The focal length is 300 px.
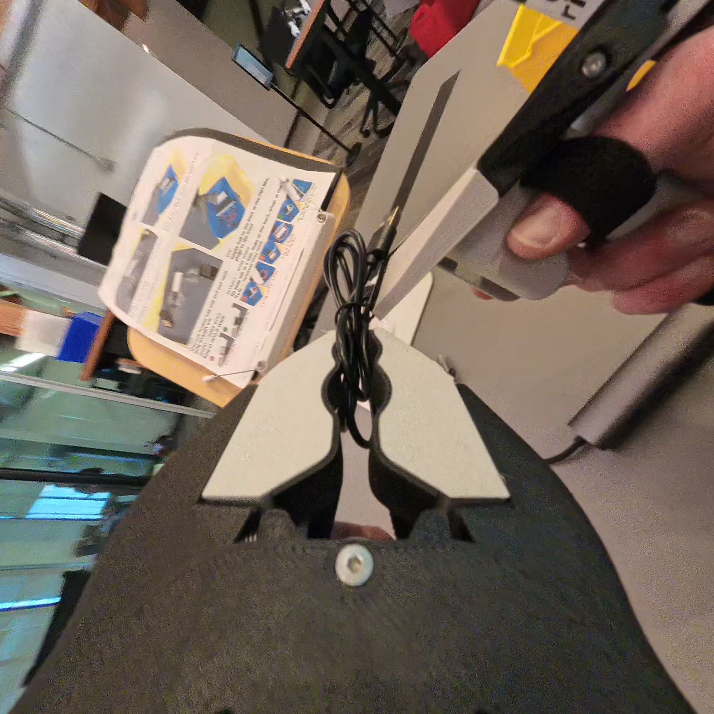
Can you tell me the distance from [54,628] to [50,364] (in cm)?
410.5

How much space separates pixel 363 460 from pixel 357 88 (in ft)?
15.561

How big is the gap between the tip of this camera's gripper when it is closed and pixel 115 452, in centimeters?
649.9

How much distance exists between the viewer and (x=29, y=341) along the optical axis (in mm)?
1265

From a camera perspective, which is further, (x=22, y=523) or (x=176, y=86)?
(x=22, y=523)

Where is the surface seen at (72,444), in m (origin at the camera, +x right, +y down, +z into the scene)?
(-4.066, 1.246, 4.279)

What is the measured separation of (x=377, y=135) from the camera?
2.561 metres

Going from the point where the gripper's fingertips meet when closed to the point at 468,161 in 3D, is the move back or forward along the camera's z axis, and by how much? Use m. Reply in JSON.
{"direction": "forward", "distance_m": 0.306}

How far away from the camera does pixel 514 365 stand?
0.969 ft

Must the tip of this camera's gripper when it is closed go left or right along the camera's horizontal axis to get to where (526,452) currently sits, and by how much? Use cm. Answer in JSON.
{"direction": "right", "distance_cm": 4.1}

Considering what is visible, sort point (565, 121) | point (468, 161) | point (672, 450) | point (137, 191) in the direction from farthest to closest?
point (137, 191), point (468, 161), point (672, 450), point (565, 121)

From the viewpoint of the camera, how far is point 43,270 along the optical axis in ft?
9.630

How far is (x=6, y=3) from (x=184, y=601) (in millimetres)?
4855

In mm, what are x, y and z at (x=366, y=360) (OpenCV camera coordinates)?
(4, 1, 122)

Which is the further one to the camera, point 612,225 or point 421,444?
point 612,225

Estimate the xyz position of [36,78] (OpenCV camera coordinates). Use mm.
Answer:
(-3274, -2848, 3061)

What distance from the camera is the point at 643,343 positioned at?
21.3 cm

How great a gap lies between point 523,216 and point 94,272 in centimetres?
470.9

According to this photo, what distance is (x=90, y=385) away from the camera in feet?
15.298

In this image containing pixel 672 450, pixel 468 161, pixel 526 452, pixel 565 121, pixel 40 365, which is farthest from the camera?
pixel 40 365

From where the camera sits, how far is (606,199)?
97 millimetres

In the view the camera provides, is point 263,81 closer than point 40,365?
Yes

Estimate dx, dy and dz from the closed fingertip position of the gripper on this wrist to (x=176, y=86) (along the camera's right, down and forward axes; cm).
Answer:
(-217.4, -325.4, 347.2)

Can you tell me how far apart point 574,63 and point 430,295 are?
34.2 cm

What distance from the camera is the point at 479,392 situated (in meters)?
0.316

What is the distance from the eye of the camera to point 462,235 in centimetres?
11.2

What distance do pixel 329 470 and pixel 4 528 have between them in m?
7.344
